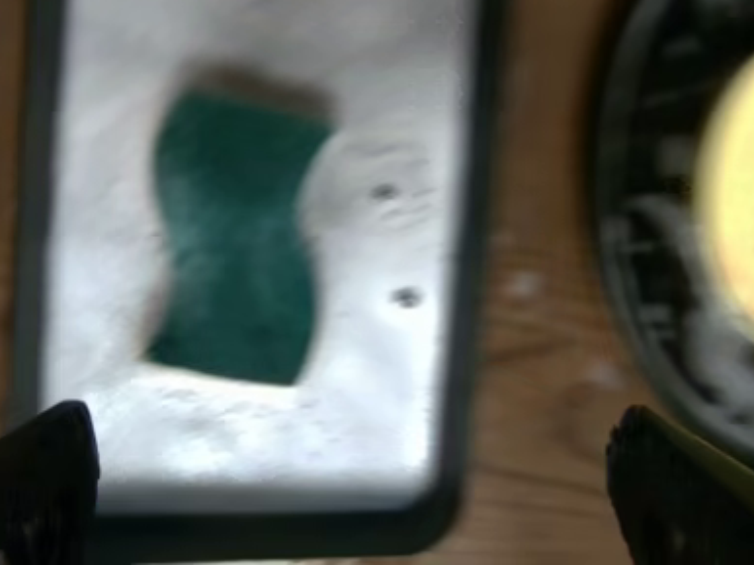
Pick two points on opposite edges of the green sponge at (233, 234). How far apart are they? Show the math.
True size ≈ 11.1 cm
Edges: (222, 375), (245, 103)
Apparent size = √((245 − 222)² + (375 − 103)²) = 273 px
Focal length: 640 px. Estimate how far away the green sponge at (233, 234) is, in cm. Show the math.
Depth = focal length × true size / apparent size = 640 × 11.1 / 273 = 26.0 cm
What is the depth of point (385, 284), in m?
0.294
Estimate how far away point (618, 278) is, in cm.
31.6
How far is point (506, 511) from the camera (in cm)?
31.9
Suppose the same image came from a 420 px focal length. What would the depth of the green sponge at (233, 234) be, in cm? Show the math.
Depth = focal length × true size / apparent size = 420 × 11.1 / 273 = 17.1 cm
